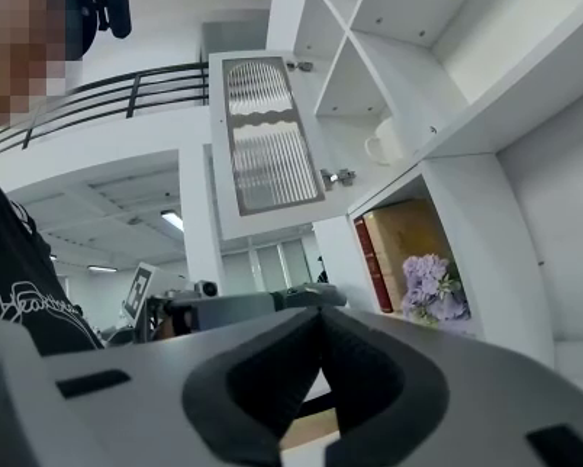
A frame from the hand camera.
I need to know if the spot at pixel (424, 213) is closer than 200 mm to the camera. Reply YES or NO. NO
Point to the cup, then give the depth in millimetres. (386, 141), 335 mm
